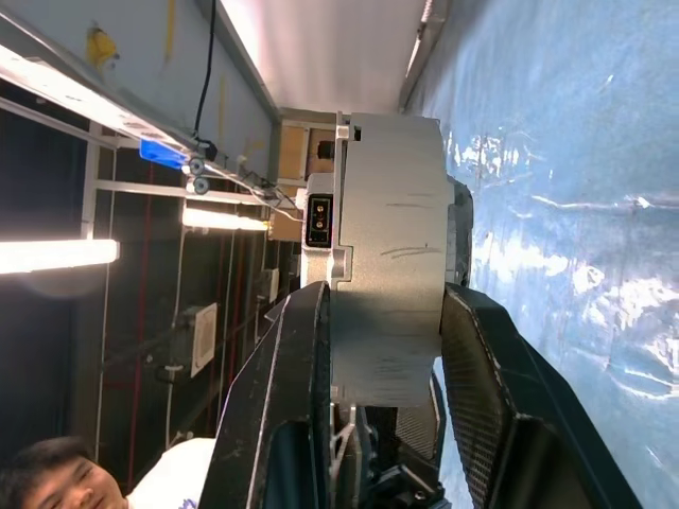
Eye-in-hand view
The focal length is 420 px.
Nearer to camera: the spot at 425,196, or the spot at 288,360?
(A) the spot at 425,196
(B) the spot at 288,360
B
Going by depth from the camera, is the spot at 481,455 the nearer one relative to the closed silver puck @ 386,256?
(A) Yes
(B) No
A
Report the depth difference of the spot at 620,87 with respect to the spot at 372,305.
(A) 4 inches
(B) 1 inch
(C) 3 inches
(D) 2 inches
A
From where the camera sits, does the spot at 335,196 lie nearer than the spot at 510,176?
(A) Yes
(B) No
A
